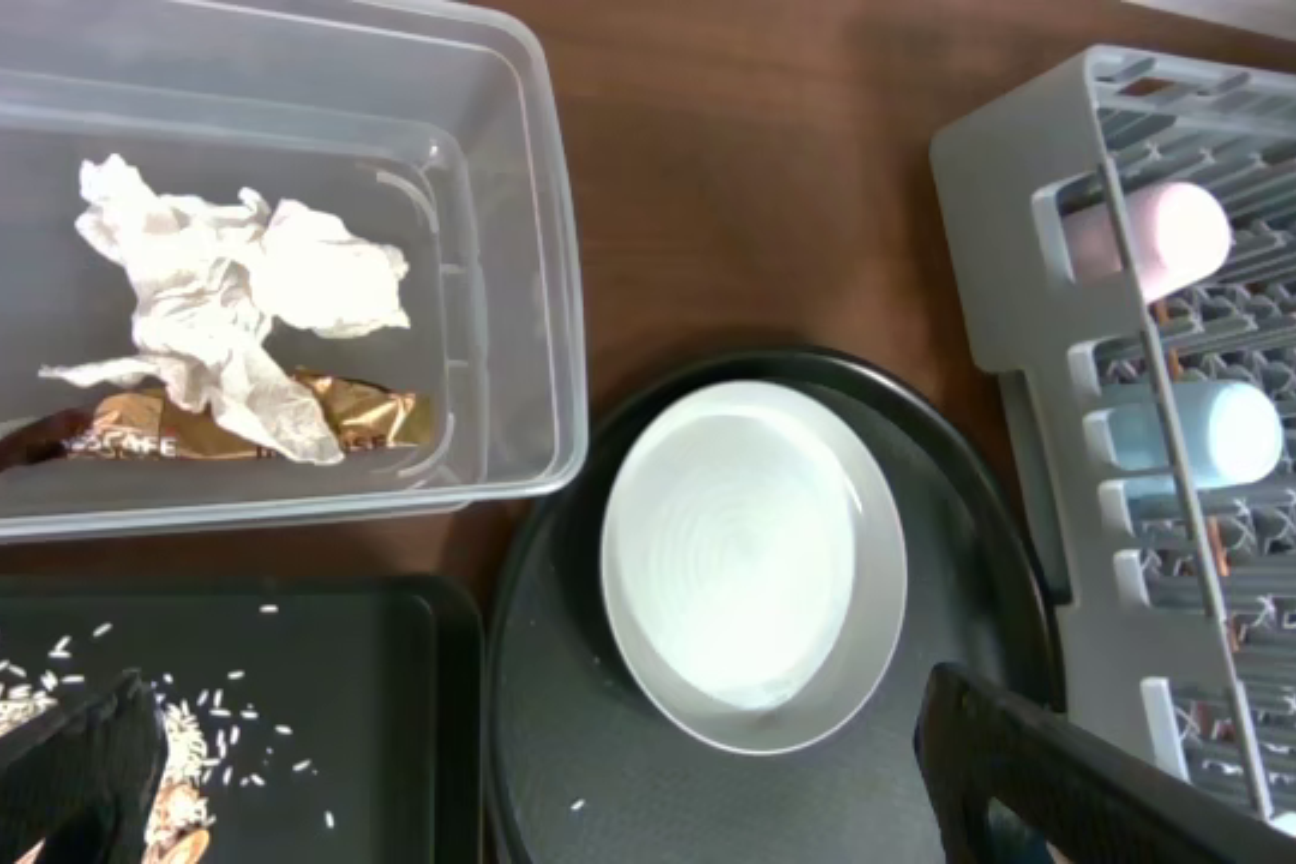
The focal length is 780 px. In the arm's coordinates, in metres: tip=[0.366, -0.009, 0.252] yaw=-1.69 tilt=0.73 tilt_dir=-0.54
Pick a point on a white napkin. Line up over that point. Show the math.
White napkin: at (226, 265)
Going straight down, the gripper lands at: (334, 623)
Error right in the picture: about -0.054 m
Error up in the picture: about 0.142 m
Picture right, in the arm's axes = (cos(yaw), sin(yaw)) = (cos(-1.69), sin(-1.69)) = (-0.119, -0.993)
Picture up, in the arm's axes = (-sin(yaw), cos(yaw)) = (0.993, -0.119)
Move = error right * picture right + error up * picture up = -0.054 * (-0.119, -0.993) + 0.142 * (0.993, -0.119) = (0.147, 0.037) m
Goal = tip + move = (0.366, -0.009) + (0.147, 0.037) = (0.513, 0.028) m
Distance to move = sqrt(0.147^2 + 0.037^2) = 0.152 m
Lined up to begin with (within 0.02 m)? 0.152 >= 0.02, so no
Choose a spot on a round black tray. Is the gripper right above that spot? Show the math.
Round black tray: at (610, 790)
Going straight down, the gripper lands at: (334, 623)
Error right in the picture: about 0.132 m
Error up in the picture: about -0.078 m
Picture right, in the arm's axes = (cos(yaw), sin(yaw)) = (cos(-1.69), sin(-1.69)) = (-0.119, -0.993)
Picture up, in the arm's axes = (-sin(yaw), cos(yaw)) = (0.993, -0.119)
Move = error right * picture right + error up * picture up = 0.132 * (-0.119, -0.993) + (-0.078) * (0.993, -0.119) = (-0.093, -0.122) m
Goal = tip + move = (0.366, -0.009) + (-0.093, -0.122) = (0.273, -0.131) m
Distance to move = sqrt((-0.093)^2 + (-0.122)^2) = 0.153 m
Lined up (within 0.02 m)? 0.153 >= 0.02, so no
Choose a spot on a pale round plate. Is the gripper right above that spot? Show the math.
Pale round plate: at (754, 560)
Going straight down, the gripper lands at: (334, 623)
Error right in the picture: about 0.216 m
Error up in the picture: about 0.032 m
Picture right, in the arm's axes = (cos(yaw), sin(yaw)) = (cos(-1.69), sin(-1.69)) = (-0.119, -0.993)
Picture up, in the arm's axes = (-sin(yaw), cos(yaw)) = (0.993, -0.119)
Move = error right * picture right + error up * picture up = 0.216 * (-0.119, -0.993) + 0.032 * (0.993, -0.119) = (0.006, -0.218) m
Goal = tip + move = (0.366, -0.009) + (0.006, -0.218) = (0.372, -0.227) m
Distance to move = sqrt(0.006^2 + (-0.218)^2) = 0.218 m
Lined up (within 0.02 m)? 0.218 >= 0.02, so no
